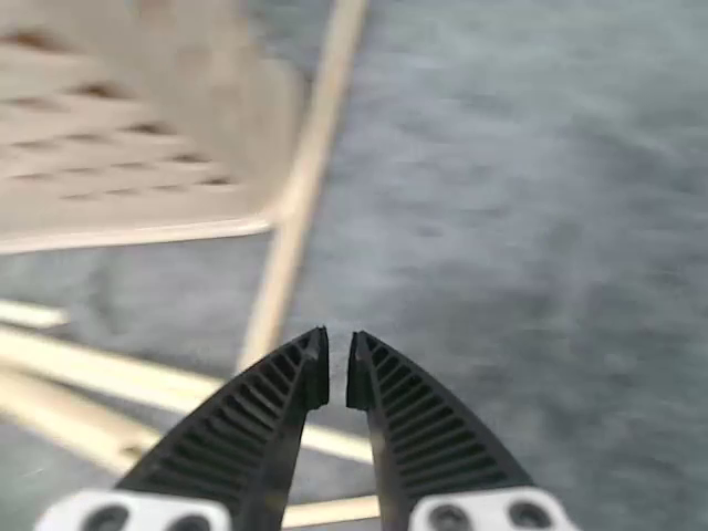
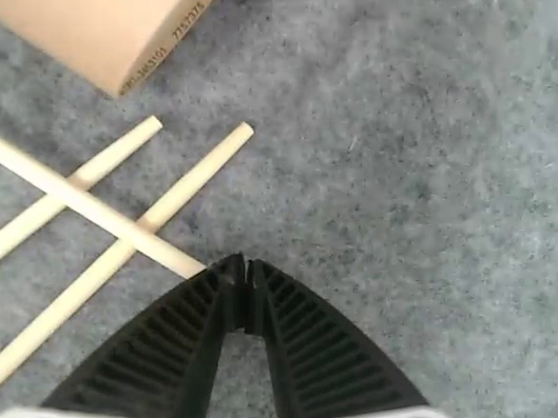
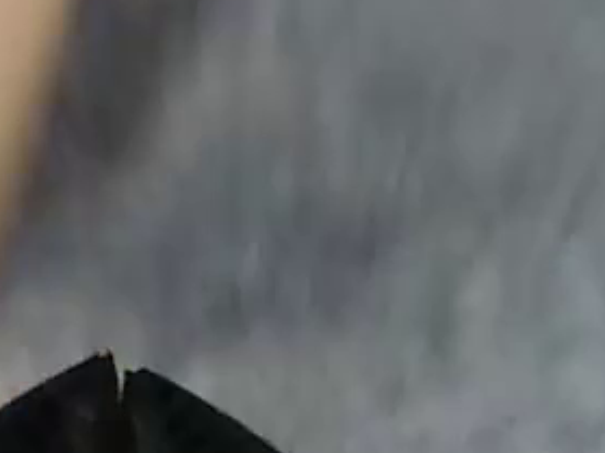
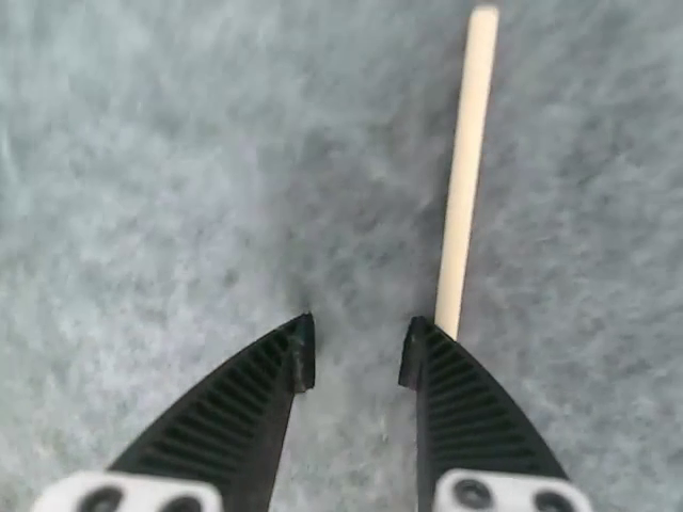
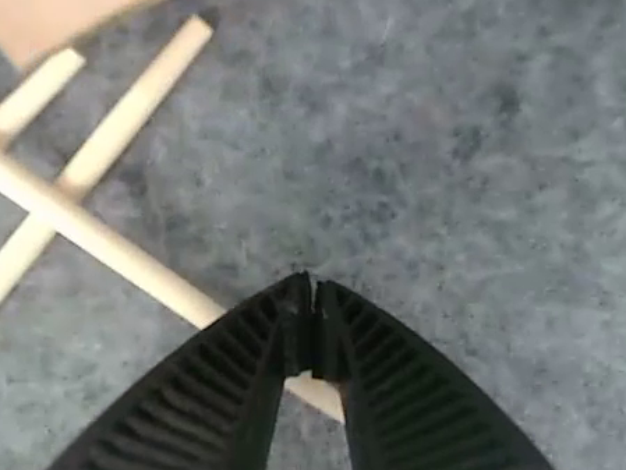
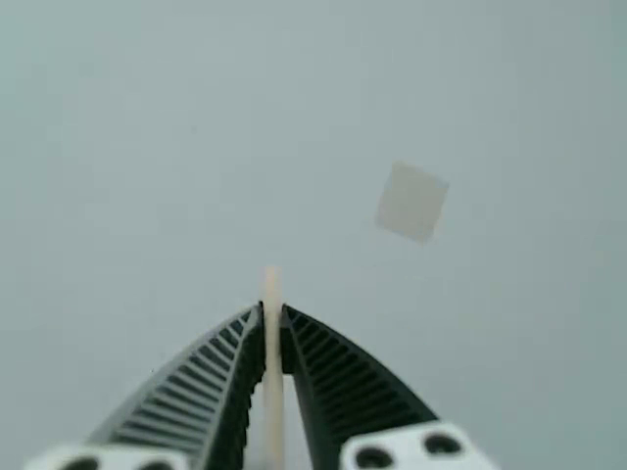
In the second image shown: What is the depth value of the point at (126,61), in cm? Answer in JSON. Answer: {"value_cm": 10.4}
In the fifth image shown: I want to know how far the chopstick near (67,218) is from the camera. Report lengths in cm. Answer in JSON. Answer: {"value_cm": 11.9}
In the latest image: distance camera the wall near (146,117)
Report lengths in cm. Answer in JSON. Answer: {"value_cm": 29.2}
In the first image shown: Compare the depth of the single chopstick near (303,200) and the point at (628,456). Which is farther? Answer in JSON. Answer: {"value": "single chopstick near (303,200)"}
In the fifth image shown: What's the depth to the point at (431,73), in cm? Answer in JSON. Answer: {"value_cm": 11.9}
